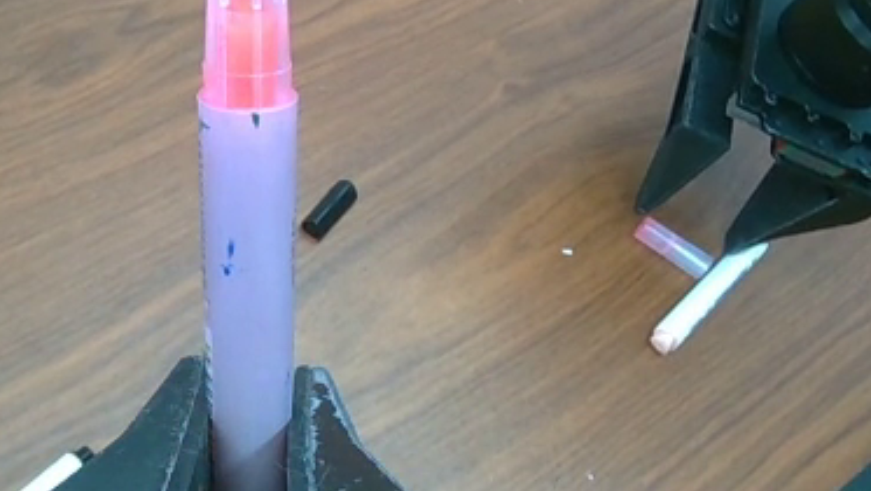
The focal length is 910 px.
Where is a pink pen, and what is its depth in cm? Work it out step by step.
Location: (248, 101)
Edges: (201, 232), (293, 232)
Apparent size = 293 - 201 = 92 px
Actual size ≈ 1.0 cm
Distance = focal length * actual size / apparent size = 910 * 1.0 / 92 = 9.9 cm
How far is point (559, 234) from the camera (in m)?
0.457
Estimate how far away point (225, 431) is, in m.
0.115
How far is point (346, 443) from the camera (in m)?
0.108
